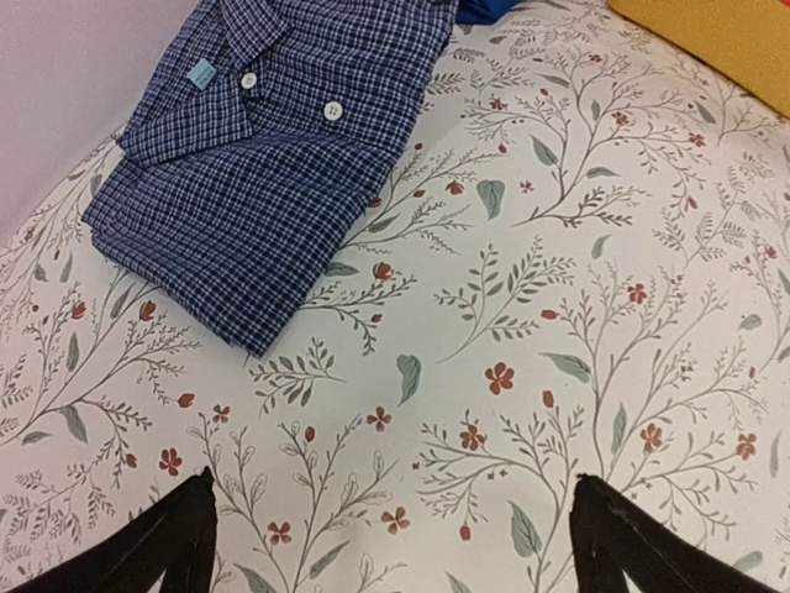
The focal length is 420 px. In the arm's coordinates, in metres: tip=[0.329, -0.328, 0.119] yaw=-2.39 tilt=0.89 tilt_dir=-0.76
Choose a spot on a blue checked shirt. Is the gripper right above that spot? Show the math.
Blue checked shirt: at (240, 185)
Spot straight below the gripper: (410, 491)
Offset right in the image: about -0.109 m
Offset up in the image: about 0.183 m
Image right, in the arm's axes = (cos(yaw), sin(yaw)) = (cos(-2.39), sin(-2.39)) = (-0.731, -0.683)
Image up, in the arm's axes = (-sin(yaw), cos(yaw)) = (0.683, -0.731)
Move = offset right * image right + offset up * image up = -0.109 * (-0.731, -0.683) + 0.183 * (0.683, -0.731) = (0.205, -0.059) m
Goal = tip + move = (0.329, -0.328) + (0.205, -0.059) = (0.534, -0.387) m
Distance to move = sqrt(0.205^2 + (-0.059)^2) = 0.213 m
Lined up (within 0.02 m)? 0.213 >= 0.02, so no
